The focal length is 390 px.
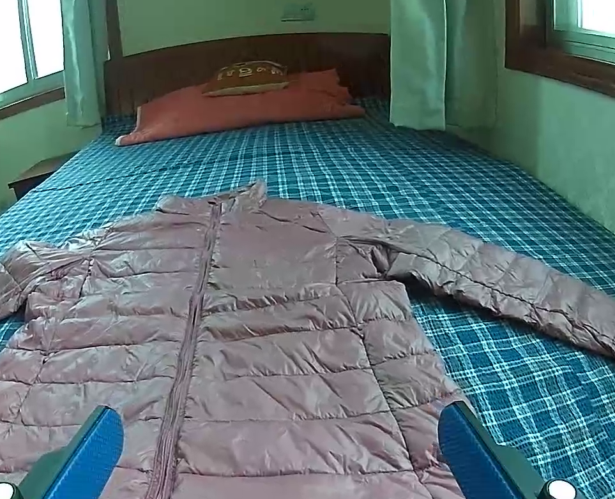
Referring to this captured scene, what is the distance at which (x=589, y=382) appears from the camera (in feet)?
1.018

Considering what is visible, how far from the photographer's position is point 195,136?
139.0cm

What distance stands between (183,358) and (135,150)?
1.191m

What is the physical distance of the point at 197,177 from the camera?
90.8 cm

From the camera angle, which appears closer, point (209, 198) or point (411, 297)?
point (411, 297)

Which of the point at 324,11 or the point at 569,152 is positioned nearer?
the point at 569,152

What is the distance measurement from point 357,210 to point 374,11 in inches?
65.73

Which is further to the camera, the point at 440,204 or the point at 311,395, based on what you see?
the point at 440,204

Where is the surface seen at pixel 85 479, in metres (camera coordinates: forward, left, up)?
(0.071, 0.054, -0.054)

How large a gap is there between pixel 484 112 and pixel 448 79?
16.2cm

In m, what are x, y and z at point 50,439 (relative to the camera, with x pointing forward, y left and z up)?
(0.254, 0.222, -0.158)

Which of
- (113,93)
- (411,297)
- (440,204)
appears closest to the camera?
(411,297)

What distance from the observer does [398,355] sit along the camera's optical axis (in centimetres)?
35.3

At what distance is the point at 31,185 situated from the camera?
1.533 meters

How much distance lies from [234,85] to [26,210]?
0.953m

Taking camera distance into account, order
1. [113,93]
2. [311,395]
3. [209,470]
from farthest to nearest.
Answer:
[113,93] > [311,395] > [209,470]

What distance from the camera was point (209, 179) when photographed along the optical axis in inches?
34.51

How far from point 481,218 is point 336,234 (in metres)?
0.280

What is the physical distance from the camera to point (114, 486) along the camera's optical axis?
20.6 centimetres

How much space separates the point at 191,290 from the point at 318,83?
139.9 centimetres

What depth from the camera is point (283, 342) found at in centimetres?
37.0

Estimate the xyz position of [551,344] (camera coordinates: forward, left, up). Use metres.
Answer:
(0.365, -0.274, -0.095)

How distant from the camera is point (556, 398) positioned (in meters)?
0.303
